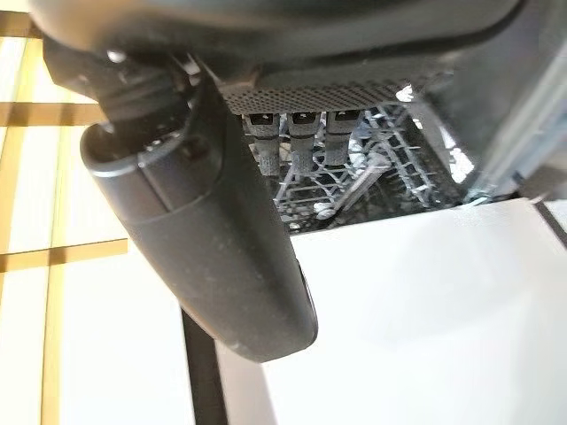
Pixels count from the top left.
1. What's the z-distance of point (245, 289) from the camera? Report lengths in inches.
2.8
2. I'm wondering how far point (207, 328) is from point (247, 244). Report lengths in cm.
3.5
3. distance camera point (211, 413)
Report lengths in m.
0.238
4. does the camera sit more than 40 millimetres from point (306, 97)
Yep.
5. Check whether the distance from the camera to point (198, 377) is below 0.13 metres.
Nope.
